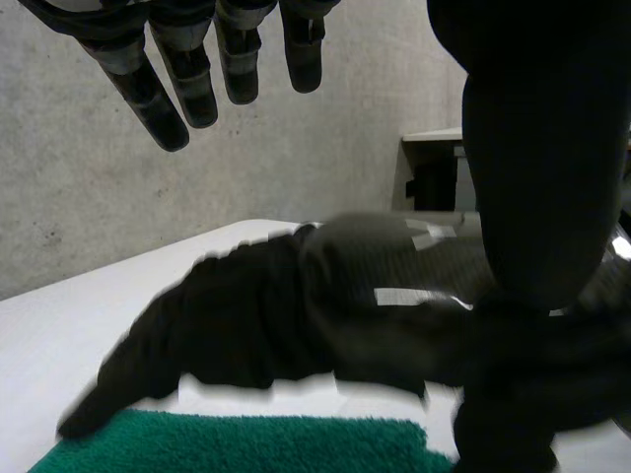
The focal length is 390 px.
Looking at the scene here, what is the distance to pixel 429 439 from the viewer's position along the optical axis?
0.272 meters

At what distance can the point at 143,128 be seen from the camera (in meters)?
0.720

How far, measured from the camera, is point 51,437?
0.970 feet

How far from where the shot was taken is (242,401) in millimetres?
320

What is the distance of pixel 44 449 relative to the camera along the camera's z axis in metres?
0.284

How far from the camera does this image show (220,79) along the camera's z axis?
851mm

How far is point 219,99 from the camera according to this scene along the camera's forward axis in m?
0.852

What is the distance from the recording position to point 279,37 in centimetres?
98.4
